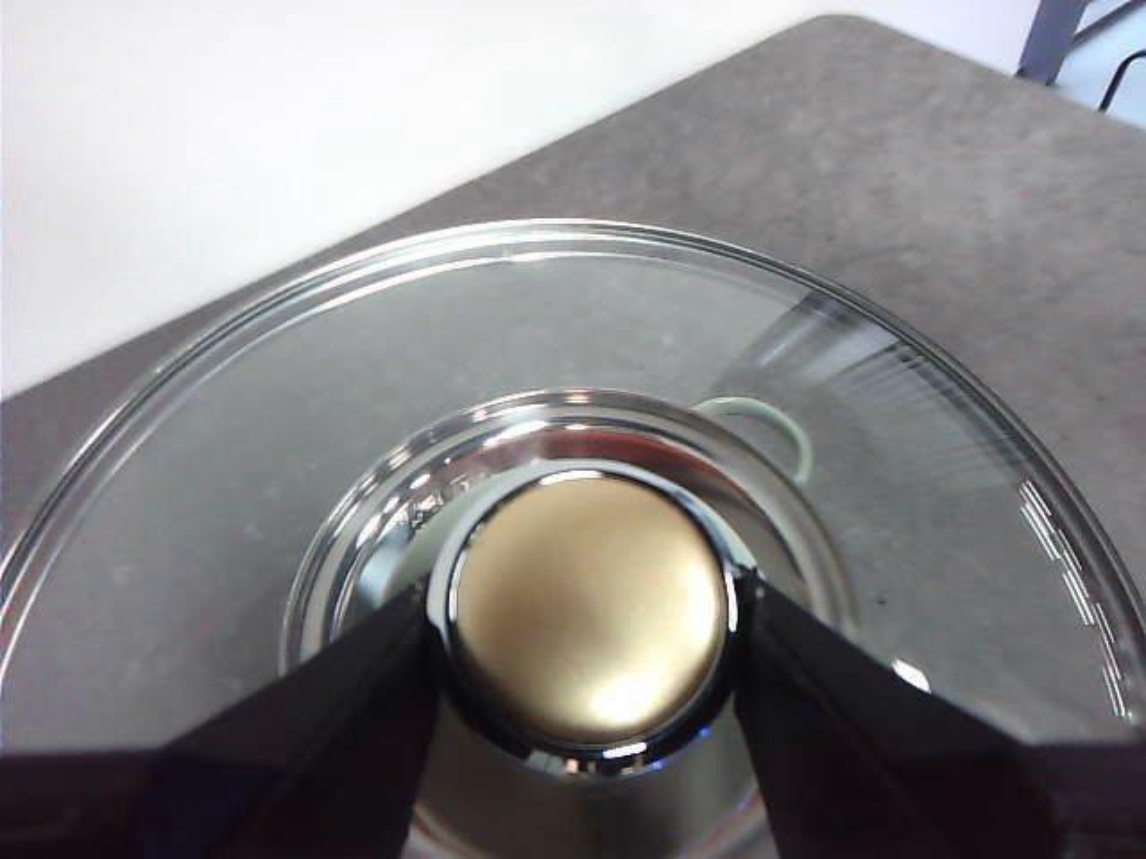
Judging by the image, how wide do you think the knob is in cm? Roughly is fine.
4
distance camera the knob
In cm, please. Roughly is fine.
11
